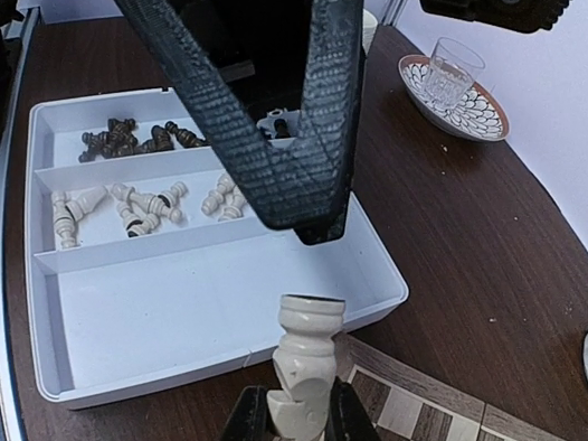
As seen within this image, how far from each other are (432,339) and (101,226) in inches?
11.77

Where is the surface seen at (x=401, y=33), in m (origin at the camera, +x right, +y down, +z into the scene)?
(0.234, -0.399, 0.724)

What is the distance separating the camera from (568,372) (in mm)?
328

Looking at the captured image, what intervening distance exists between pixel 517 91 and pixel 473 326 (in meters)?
0.450

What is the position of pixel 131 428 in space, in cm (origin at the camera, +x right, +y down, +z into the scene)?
(-10.6, 13.9, 21.0)

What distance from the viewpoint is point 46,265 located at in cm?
23.6

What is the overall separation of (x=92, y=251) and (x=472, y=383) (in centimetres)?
33.4

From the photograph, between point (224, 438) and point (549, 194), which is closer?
point (224, 438)

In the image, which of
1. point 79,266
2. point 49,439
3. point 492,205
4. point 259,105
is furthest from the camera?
point 492,205

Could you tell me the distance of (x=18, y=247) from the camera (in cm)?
25.2

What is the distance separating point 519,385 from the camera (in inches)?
12.01

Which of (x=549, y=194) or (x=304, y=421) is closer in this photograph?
(x=304, y=421)

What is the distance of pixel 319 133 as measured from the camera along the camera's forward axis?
6.8 cm

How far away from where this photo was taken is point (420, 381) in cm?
26.0

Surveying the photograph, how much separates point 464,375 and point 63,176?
1.273 feet

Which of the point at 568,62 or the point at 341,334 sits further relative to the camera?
the point at 568,62

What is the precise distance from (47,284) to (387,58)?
2.014 feet

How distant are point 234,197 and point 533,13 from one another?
27.0 centimetres

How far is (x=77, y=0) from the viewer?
0.468 metres

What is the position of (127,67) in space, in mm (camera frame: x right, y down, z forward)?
(-208, -189, 416)

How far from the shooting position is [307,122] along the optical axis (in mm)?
68

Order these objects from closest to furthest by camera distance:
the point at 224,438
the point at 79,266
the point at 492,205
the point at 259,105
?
the point at 224,438 → the point at 259,105 → the point at 79,266 → the point at 492,205

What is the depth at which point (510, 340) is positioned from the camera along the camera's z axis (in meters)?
0.334
